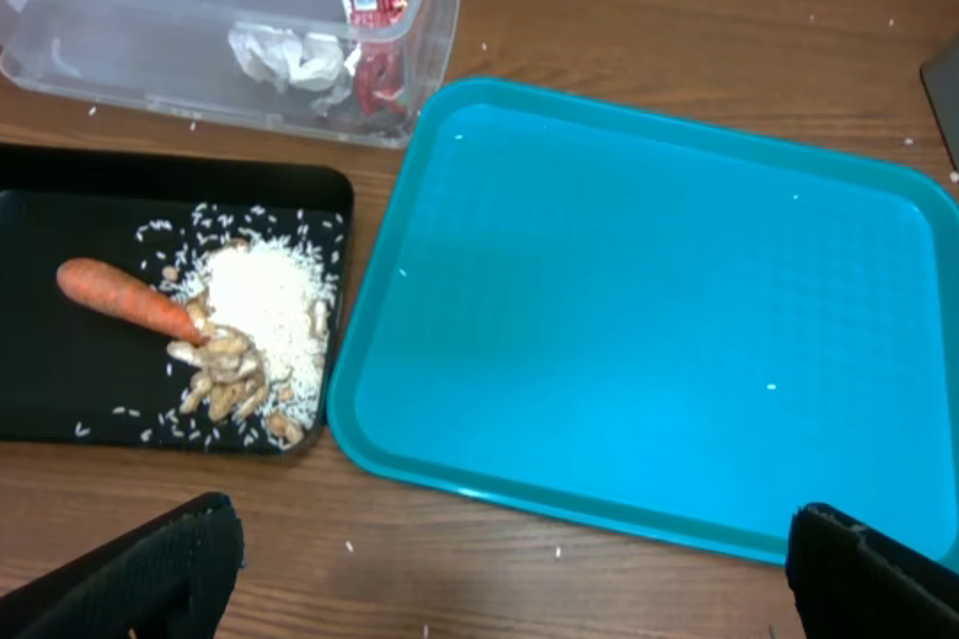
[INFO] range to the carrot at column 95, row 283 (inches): 13.5
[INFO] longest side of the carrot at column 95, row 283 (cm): 8.5
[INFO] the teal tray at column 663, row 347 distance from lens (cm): 38.3
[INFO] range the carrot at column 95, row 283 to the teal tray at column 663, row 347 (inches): 14.0
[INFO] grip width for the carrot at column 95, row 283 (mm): 26
